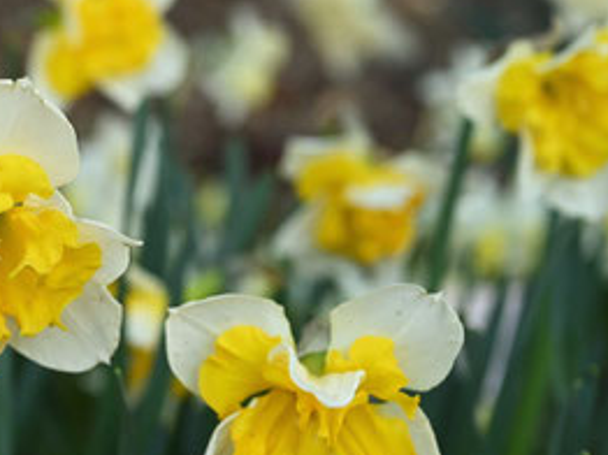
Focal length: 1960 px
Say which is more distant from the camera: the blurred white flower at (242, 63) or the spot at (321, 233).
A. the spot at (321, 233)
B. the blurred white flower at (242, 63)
B
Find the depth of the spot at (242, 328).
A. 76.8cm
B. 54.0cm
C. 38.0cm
B
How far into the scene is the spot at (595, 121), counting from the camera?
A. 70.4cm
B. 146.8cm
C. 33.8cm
A
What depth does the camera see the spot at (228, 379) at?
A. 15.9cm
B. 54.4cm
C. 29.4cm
B
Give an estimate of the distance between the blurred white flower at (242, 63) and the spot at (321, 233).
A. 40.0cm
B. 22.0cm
A
